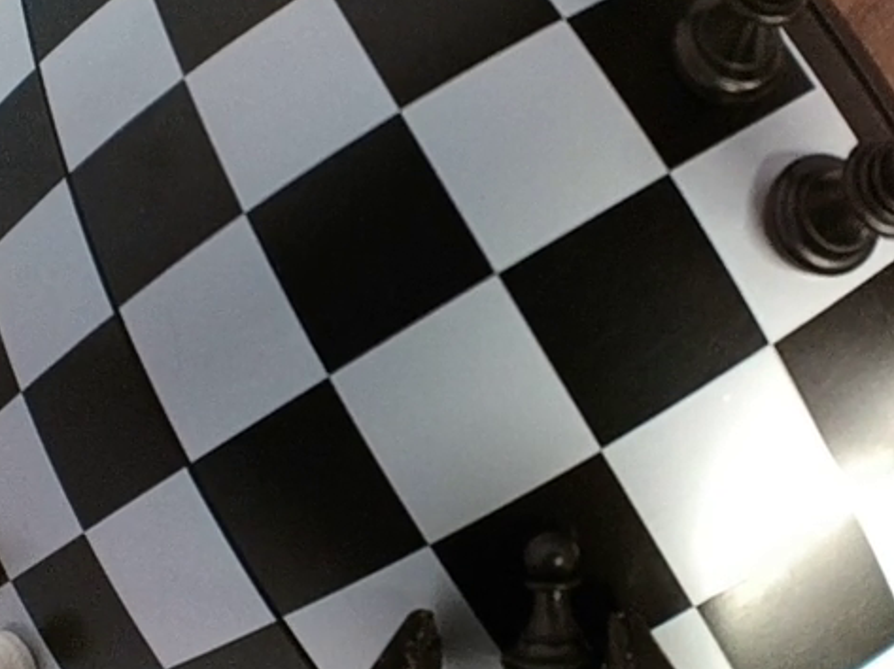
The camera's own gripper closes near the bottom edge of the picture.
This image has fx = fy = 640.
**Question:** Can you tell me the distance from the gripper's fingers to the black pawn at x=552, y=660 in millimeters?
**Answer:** Roughly 7 millimetres.

